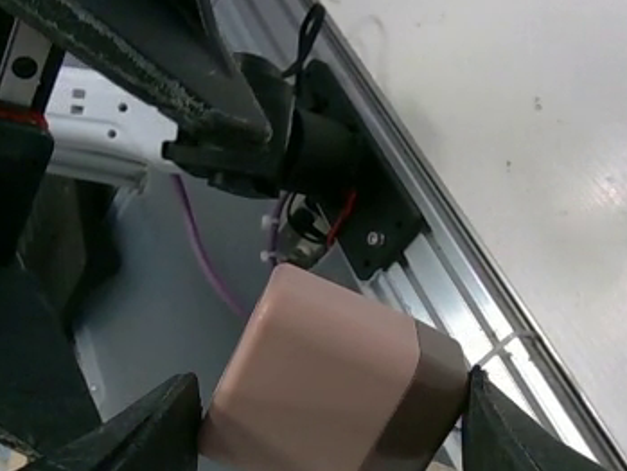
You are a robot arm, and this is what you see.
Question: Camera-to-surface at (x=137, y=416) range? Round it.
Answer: 11 cm

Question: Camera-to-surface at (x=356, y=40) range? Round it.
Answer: 59 cm

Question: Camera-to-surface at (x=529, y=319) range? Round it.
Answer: 42 cm

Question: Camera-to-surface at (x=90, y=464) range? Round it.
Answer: 9 cm

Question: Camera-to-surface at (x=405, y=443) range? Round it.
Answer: 13 cm

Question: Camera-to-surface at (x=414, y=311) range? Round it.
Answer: 49 cm

